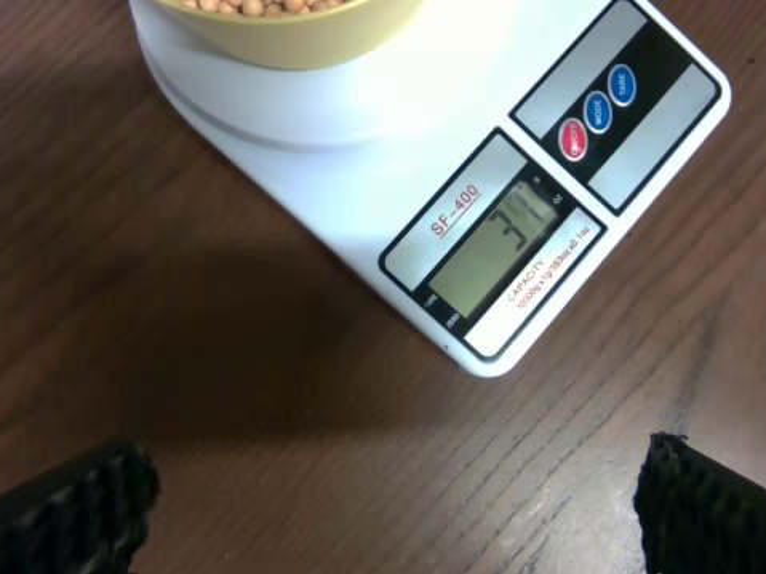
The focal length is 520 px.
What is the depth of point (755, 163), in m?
0.210
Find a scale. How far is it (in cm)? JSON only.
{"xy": [469, 154], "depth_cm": 18.8}
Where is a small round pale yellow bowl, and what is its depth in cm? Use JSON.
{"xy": [320, 39], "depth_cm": 14.4}
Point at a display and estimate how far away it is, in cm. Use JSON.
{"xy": [518, 223], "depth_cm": 18.8}
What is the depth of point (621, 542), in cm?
19.0
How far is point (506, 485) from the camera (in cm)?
19.3
